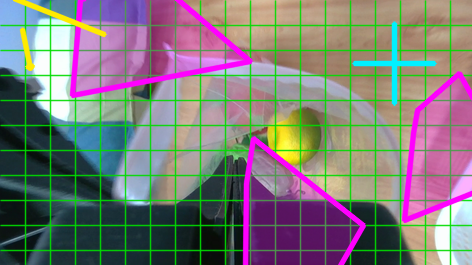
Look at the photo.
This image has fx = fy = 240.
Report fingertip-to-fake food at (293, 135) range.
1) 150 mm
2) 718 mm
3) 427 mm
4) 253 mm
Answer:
1) 150 mm
